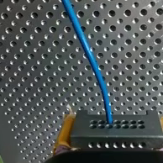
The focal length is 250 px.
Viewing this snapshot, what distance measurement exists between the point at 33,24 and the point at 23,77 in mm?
95

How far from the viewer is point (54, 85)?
40.4 centimetres

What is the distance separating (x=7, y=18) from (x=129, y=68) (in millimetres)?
179

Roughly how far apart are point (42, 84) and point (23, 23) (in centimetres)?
10.0

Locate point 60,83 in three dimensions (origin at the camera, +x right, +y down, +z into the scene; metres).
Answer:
(-0.033, 0.003, 0.405)

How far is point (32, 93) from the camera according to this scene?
421mm

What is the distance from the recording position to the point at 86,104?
1.379ft

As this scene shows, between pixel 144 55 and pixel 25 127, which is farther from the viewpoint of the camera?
pixel 25 127

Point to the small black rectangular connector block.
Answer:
(117, 128)

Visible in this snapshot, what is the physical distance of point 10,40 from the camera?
369 millimetres

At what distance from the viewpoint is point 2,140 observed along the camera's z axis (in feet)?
1.643

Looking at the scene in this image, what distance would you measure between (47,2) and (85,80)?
12.6 cm

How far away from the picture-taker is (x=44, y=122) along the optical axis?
1.502ft

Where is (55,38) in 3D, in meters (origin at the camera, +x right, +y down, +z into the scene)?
(-0.035, -0.058, 0.356)

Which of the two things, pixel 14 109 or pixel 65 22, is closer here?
pixel 65 22

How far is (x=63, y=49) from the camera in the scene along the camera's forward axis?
1.205 feet

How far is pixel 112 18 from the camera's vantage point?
0.326 m

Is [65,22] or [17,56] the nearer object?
[65,22]
